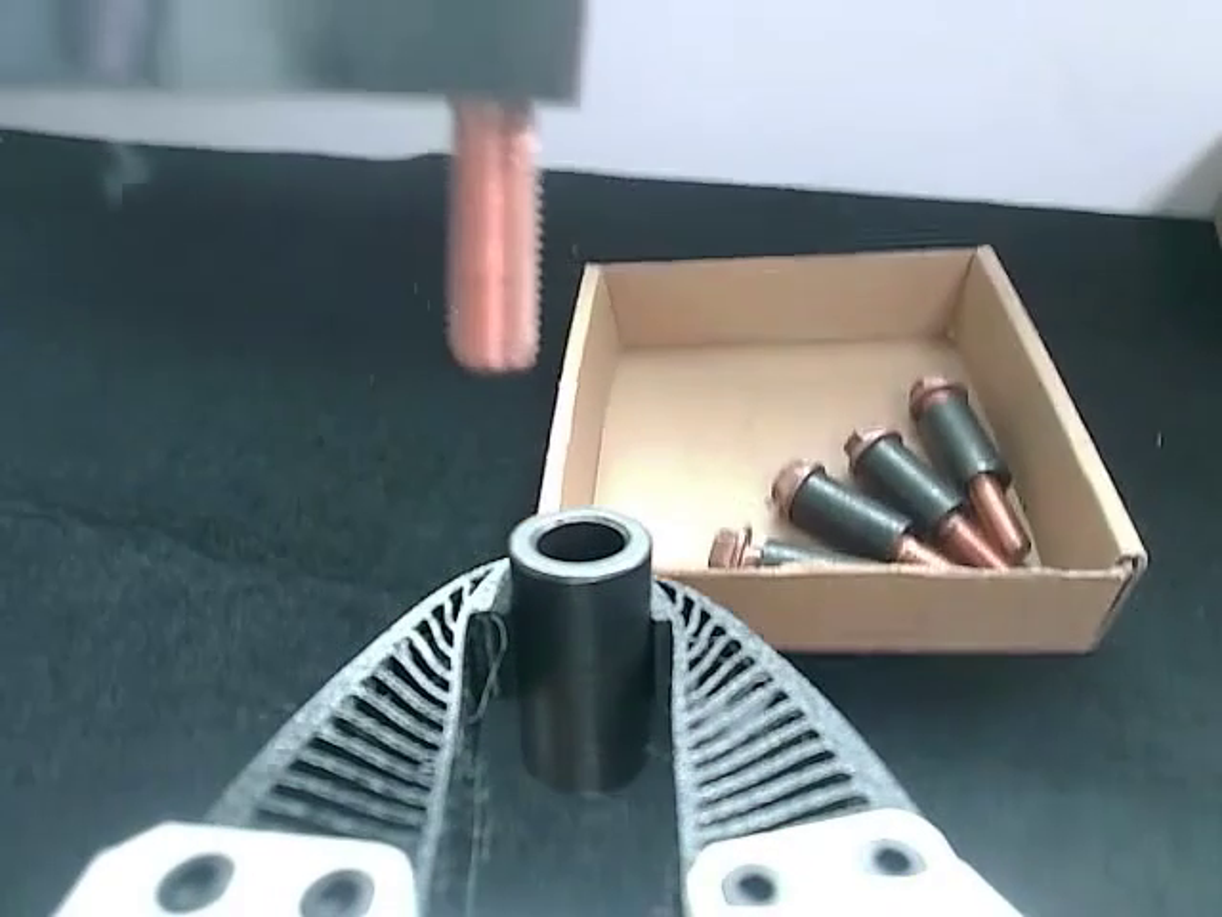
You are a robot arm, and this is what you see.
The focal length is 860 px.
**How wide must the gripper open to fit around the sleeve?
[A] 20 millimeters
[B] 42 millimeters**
A

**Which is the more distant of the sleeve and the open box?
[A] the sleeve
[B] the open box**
B

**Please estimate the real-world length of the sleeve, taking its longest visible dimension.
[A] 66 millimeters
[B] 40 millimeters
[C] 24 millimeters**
B

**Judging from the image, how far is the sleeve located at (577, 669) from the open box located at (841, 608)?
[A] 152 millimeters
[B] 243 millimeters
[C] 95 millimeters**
A

